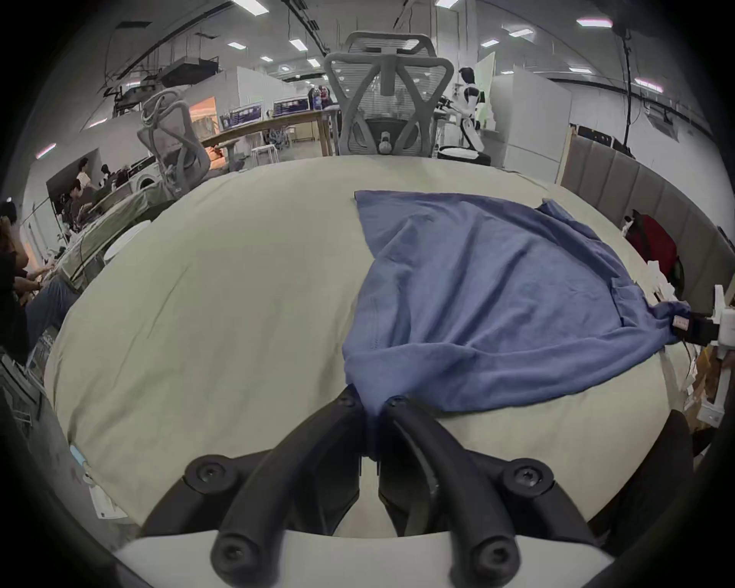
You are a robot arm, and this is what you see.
Question: Depth reading at pixel (260,447)?
Answer: That's 11.8 cm.

Question: Need to know if pixel (533,163) is further from the camera than pixel (512,325). Return a boolean.
Answer: True

Question: I'd like the distance from the camera to pixel (176,300).
Answer: 22.2 cm.

